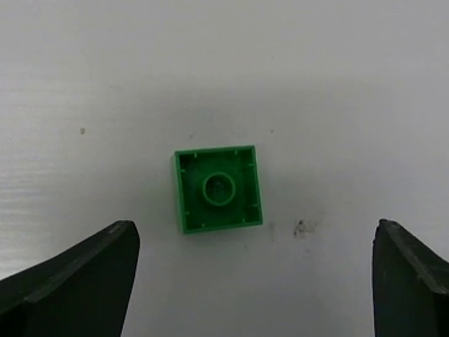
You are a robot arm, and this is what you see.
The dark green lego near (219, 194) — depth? 19.4 centimeters.
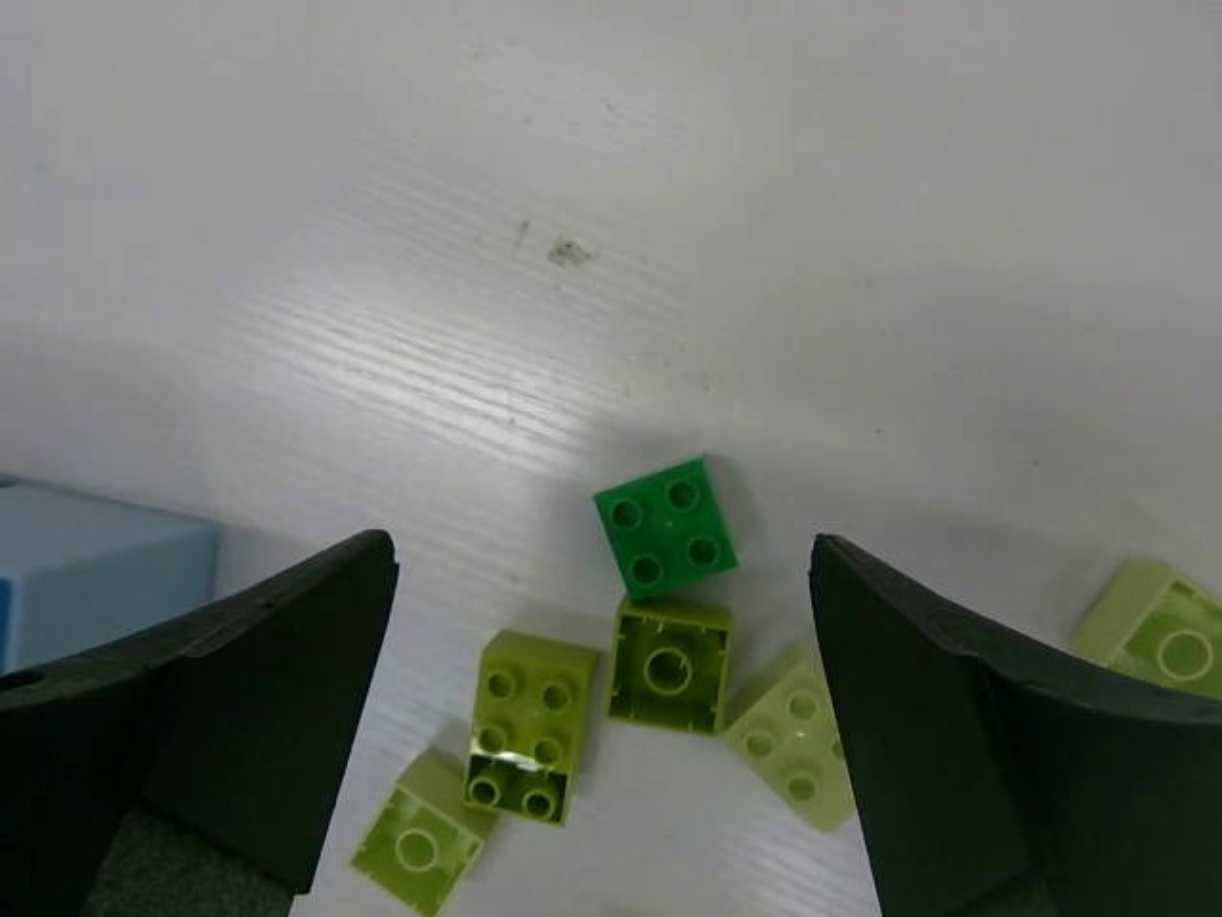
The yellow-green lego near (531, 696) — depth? 21.2 centimeters.
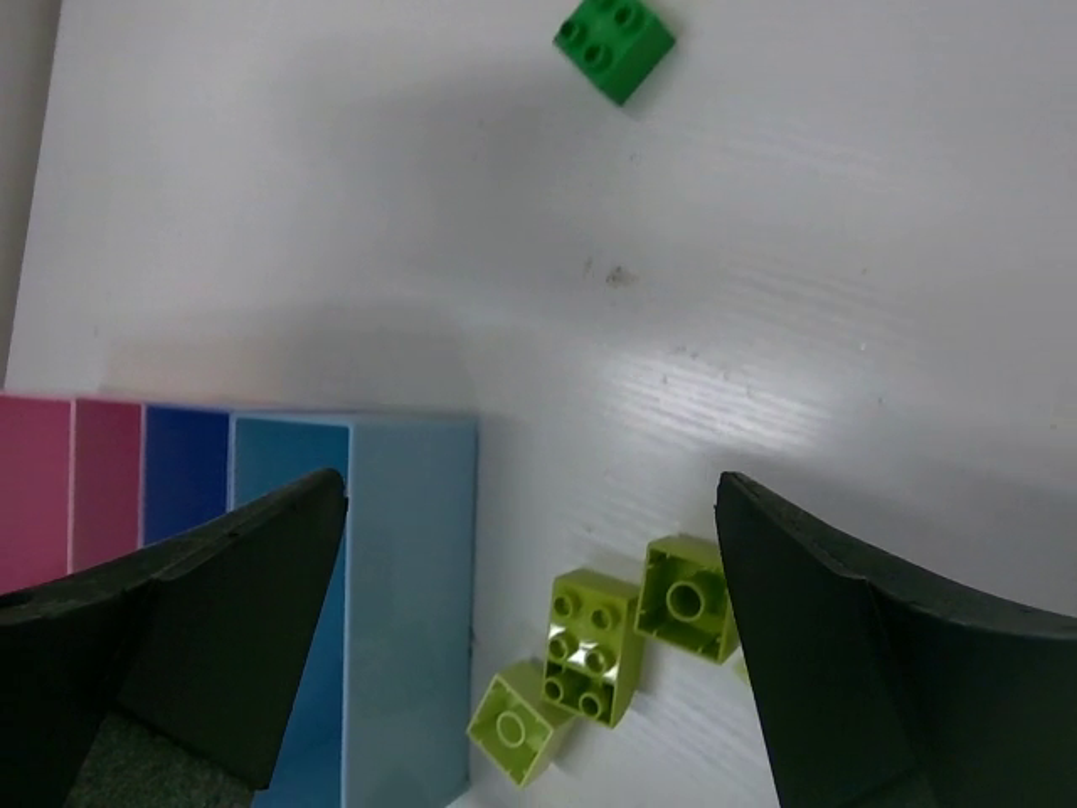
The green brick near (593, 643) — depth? 23.9 centimeters.
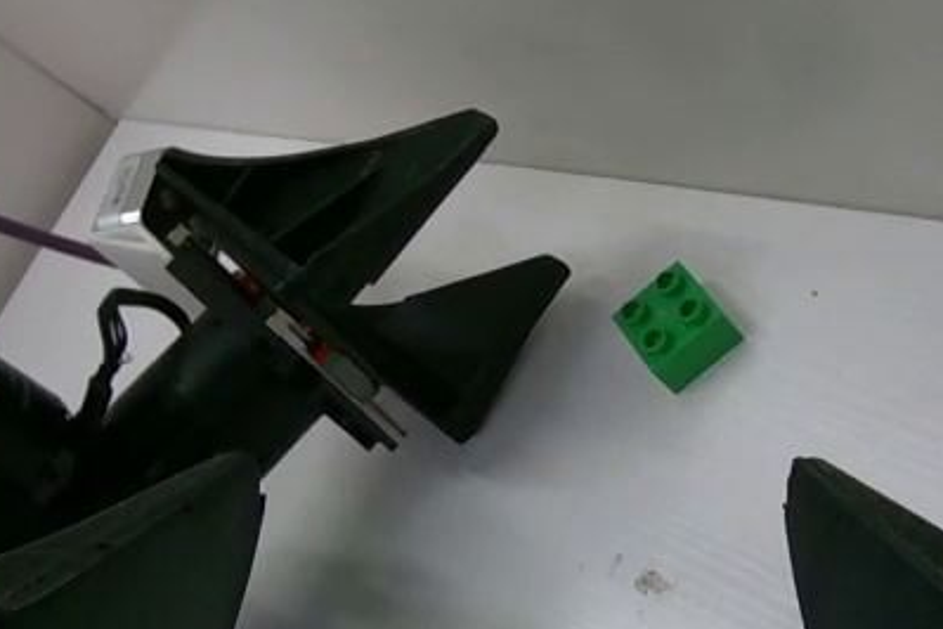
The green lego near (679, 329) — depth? 31.8 centimeters.
